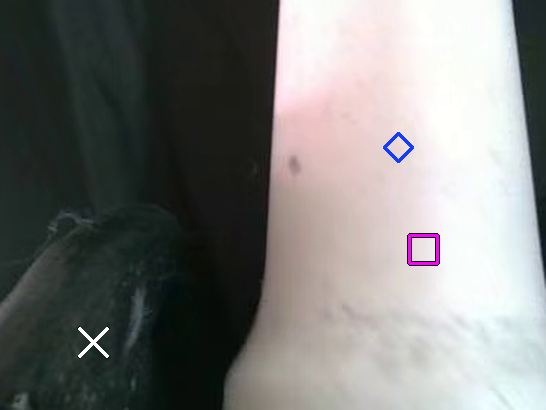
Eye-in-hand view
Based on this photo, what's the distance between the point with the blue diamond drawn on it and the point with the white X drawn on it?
About 4.1 cm.
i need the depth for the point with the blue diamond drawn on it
It's about 7.2 cm away.
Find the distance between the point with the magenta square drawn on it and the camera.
Its depth is about 7.0 cm.
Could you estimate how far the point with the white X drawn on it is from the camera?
Approximately 6.6 cm.
